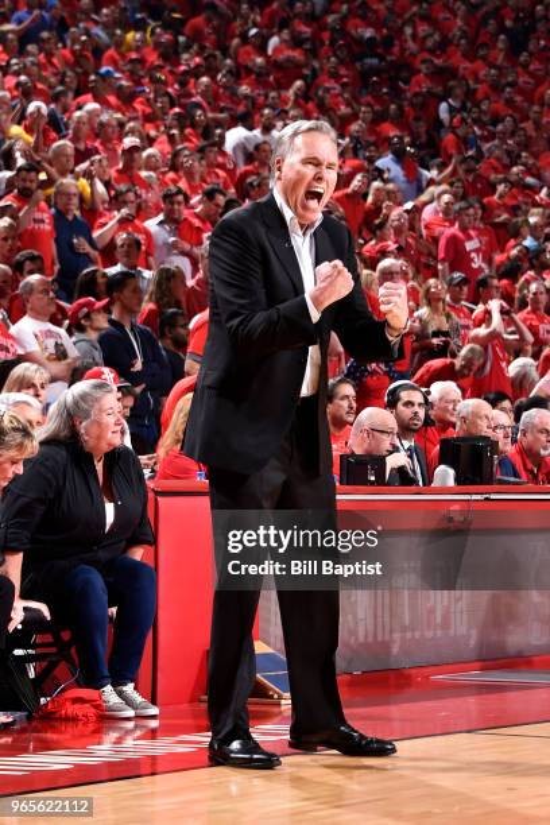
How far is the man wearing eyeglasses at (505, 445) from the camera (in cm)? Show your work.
Edge pixels: (498, 409), (510, 481)
True size: about 38.2 cm
Apparent size = sqrt((510 - 498)^2 + (481 - 409)^2) = 73 px
Focal length: about 2560 px
Depth = focal length * true size / apparent size = 2560 * 38.2 / 73 = 1339.6 cm
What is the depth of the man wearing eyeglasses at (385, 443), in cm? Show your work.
Edge pixels: (367, 407), (395, 485)
True size: about 37.8 cm
Apparent size = sqrt((395 - 367)^2 + (485 - 407)^2) = 83 px
Depth = focal length * true size / apparent size = 2560 * 37.8 / 83 = 1165.9 cm
